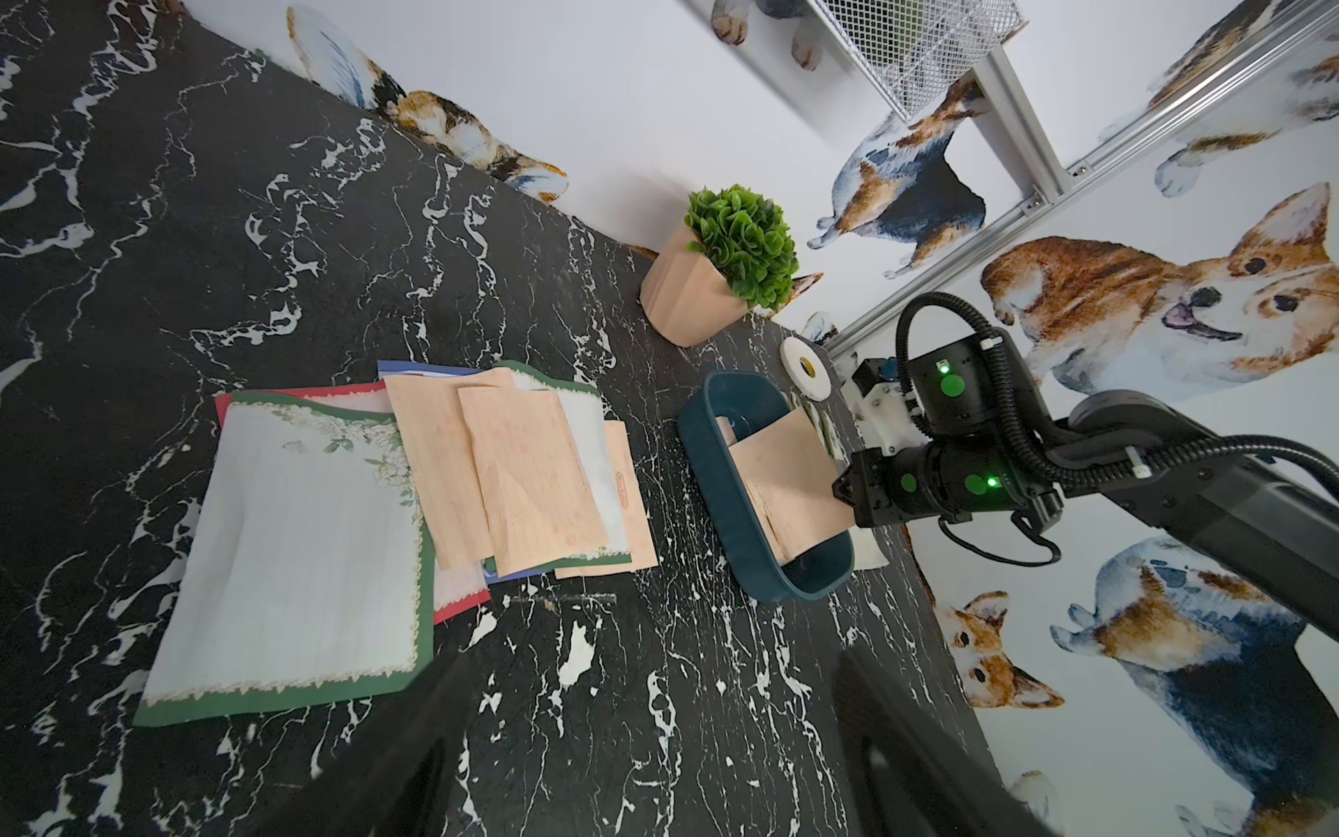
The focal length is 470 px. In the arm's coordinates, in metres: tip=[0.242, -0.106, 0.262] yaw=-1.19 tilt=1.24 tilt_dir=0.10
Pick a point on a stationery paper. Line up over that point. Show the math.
Stationery paper: pixel (300, 623)
Spot straight below the gripper: (361, 757)
Offset right in the image ≈ -0.051 m
Offset up in the image ≈ 0.053 m
Image right, in the arm's axes = (cos(yaw), sin(yaw)) = (cos(-1.19), sin(-1.19)) = (0.372, -0.928)
Image up, in the arm's axes = (-sin(yaw), cos(yaw)) = (0.928, 0.372)
Move = offset right × image right + offset up × image up = -0.051 × (0.372, -0.928) + 0.053 × (0.928, 0.372) = (0.030, 0.067) m
Goal = tip + move = (0.242, -0.106) + (0.030, 0.067) = (0.272, -0.039) m
Length of the move = √(0.030² + 0.067²) = 0.073 m
Lined up already (within 0.02 m)? 0.073 ≥ 0.02, so no
